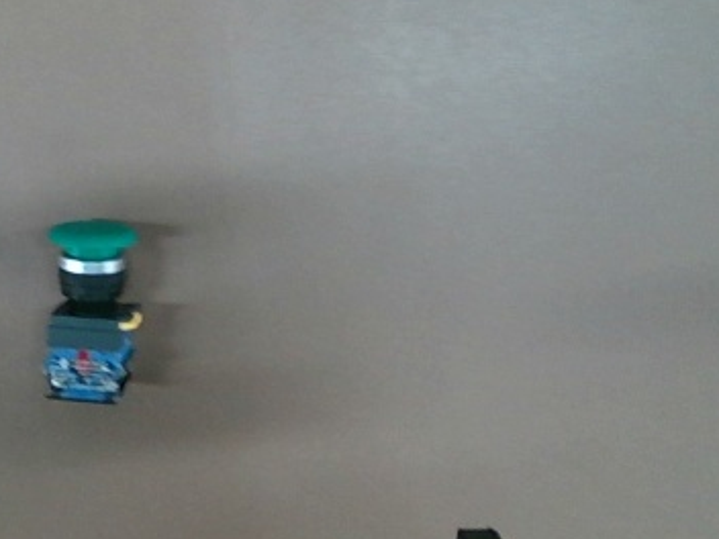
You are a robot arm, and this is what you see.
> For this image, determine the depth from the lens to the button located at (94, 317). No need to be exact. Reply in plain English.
That's 337 millimetres.
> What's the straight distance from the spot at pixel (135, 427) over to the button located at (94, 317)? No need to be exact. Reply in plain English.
Roughly 67 millimetres in a straight line.
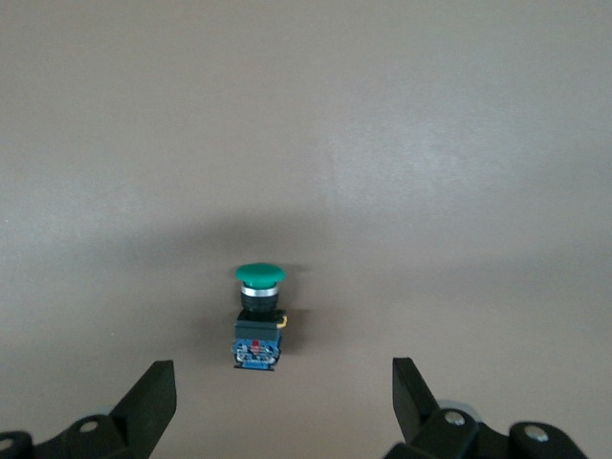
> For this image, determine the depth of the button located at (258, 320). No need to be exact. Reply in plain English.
That's 282 millimetres.
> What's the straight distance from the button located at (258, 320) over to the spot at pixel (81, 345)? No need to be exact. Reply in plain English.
Roughly 164 millimetres in a straight line.
